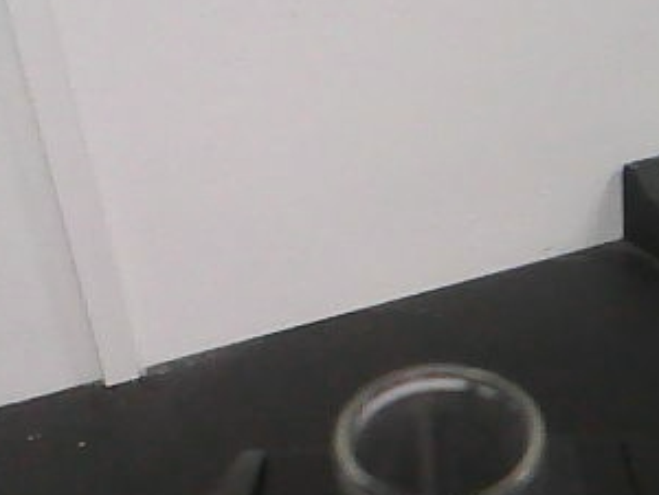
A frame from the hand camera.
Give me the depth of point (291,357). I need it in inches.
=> It's 31.7 in away.
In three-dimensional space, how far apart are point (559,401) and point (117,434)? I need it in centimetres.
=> 29.4 cm or so.
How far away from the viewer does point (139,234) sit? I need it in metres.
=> 0.792 m, roughly.
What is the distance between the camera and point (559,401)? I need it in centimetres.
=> I'd say 69.7 cm.
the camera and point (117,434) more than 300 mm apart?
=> yes
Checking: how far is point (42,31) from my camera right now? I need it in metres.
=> 0.725 m, roughly.
